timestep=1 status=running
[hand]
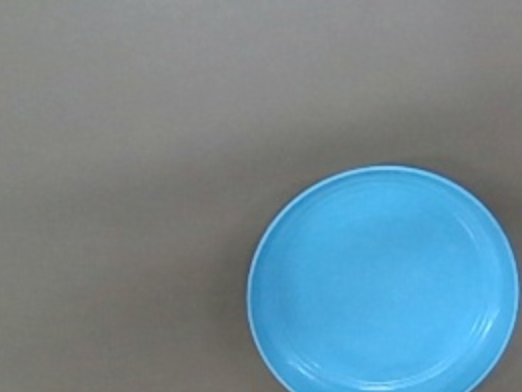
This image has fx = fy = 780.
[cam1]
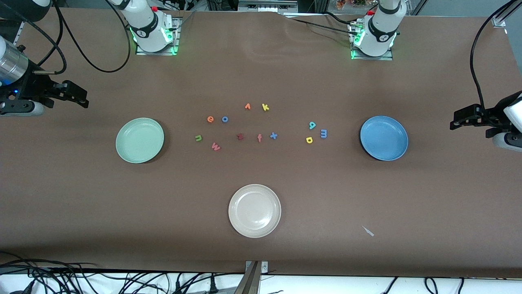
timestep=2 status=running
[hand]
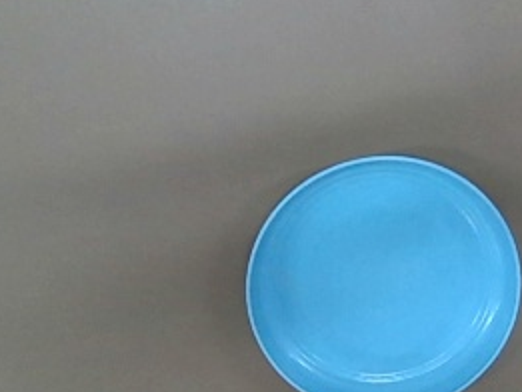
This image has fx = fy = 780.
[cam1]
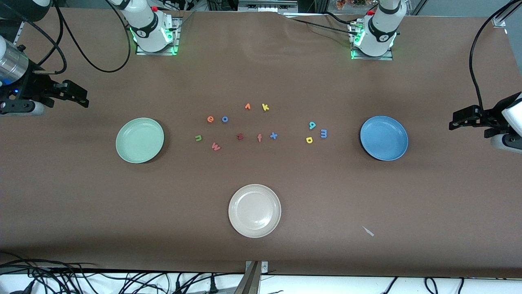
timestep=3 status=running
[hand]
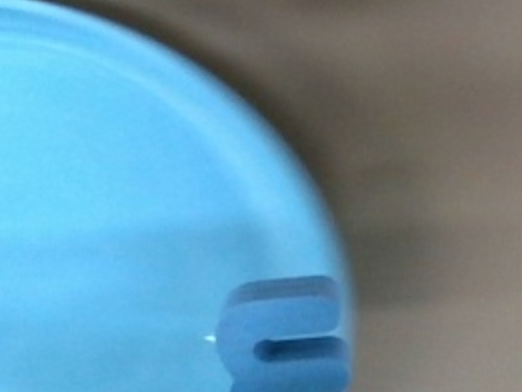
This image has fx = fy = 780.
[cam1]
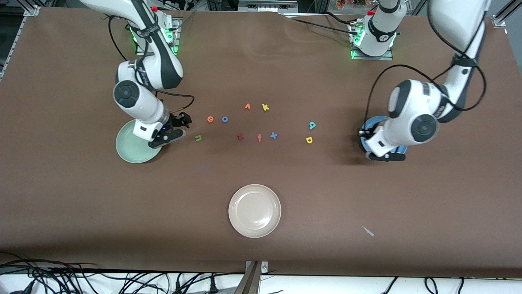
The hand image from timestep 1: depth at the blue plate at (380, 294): 58 cm.
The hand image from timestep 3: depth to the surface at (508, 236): 25 cm.
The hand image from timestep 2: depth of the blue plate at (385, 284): 57 cm.
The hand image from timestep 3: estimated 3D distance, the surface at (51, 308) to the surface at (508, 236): 15 cm.
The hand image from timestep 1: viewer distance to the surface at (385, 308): 58 cm.
